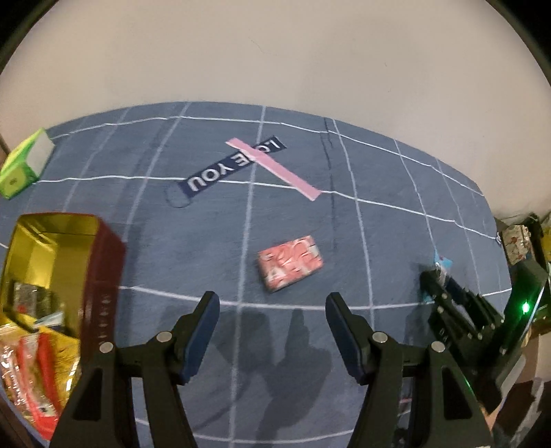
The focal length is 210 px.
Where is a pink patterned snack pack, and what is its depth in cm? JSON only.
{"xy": [290, 263], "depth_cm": 16.5}
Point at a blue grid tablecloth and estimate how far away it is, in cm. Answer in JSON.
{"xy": [207, 241], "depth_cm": 18.8}
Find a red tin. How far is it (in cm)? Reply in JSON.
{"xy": [100, 276], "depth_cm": 12.6}
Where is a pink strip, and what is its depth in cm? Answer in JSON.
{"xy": [276, 167], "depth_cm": 23.9}
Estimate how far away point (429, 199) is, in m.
0.27
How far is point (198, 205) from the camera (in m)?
0.20
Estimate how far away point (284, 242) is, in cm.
19.9
